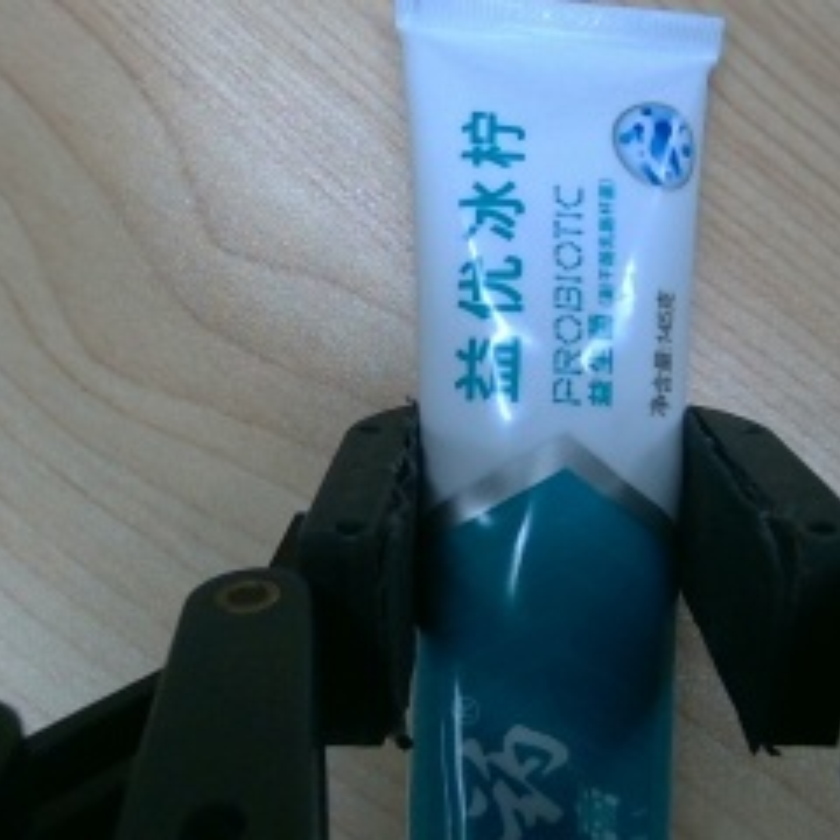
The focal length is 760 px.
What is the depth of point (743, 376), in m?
0.111
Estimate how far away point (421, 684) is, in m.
0.083
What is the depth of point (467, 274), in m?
0.084
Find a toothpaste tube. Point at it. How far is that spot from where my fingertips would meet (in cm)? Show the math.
Where the fingertips would meet: at (549, 463), depth ≈ 11.2 cm
Toothpaste tube: at (554, 85), depth ≈ 8.5 cm
Forward = object depth - fingertip depth = 8.5 - 11.2 = -2.7 cm
Right of the fingertips ≈ -0.1 cm
Down from the fingertips ≈ -4.4 cm
Distance = √(forward² + right² + down²) = √((-2.7)² + (-0.1)² + (-4.4)²) = 5.2 cm
